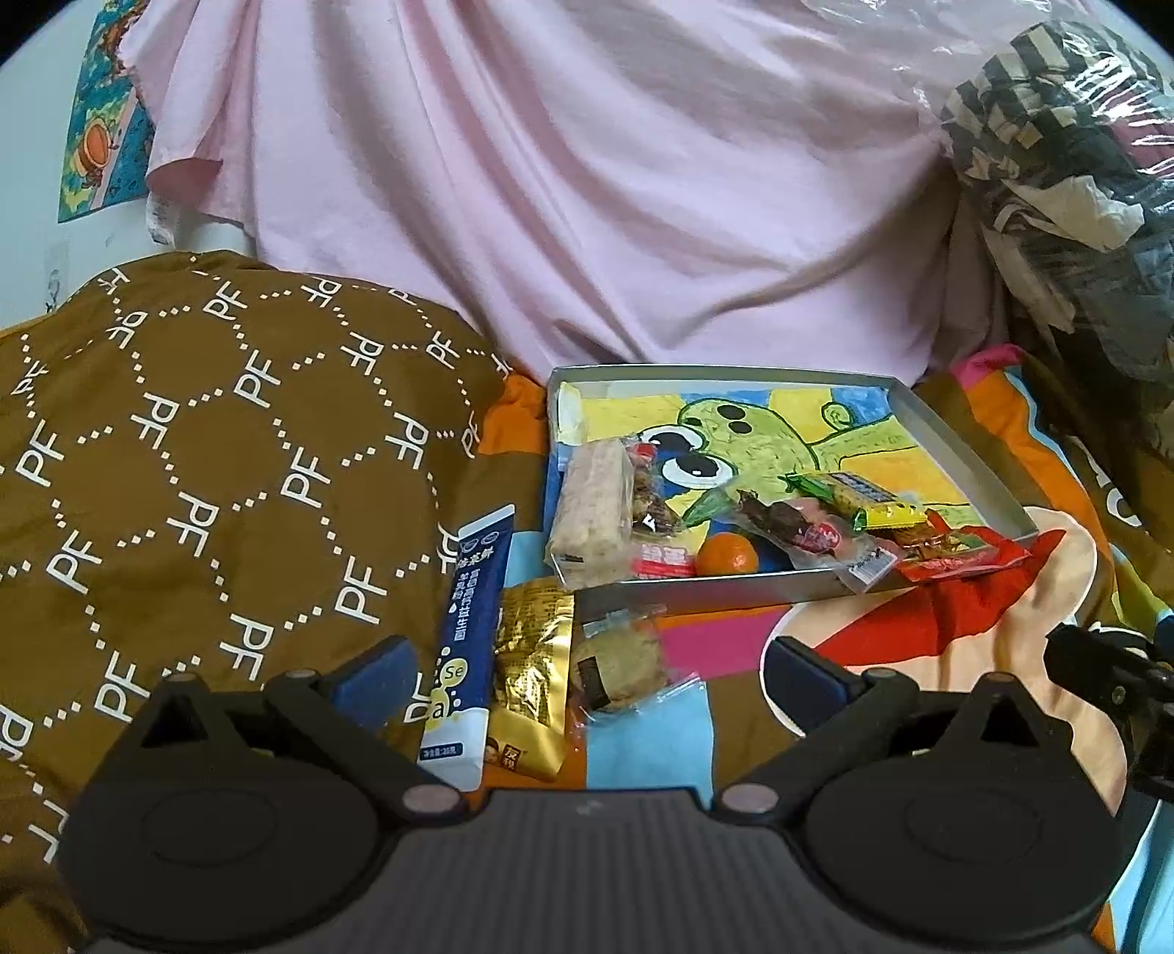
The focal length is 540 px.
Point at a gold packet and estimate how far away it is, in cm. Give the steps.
Position in the image: (532, 650)
Opposite edges: (494, 674), (568, 681)
Span in the image = sqrt((568 - 494)**2 + (681 - 674)**2) = 74 px
Real span ~ 3.6 cm
Depth = focal length * real span / span in the image = 540 * 3.6 / 74 = 26.3 cm
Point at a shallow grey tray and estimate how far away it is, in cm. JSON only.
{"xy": [703, 594], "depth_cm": 29.2}
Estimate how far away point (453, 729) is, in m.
0.227
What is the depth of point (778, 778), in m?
0.065
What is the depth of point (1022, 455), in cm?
36.9
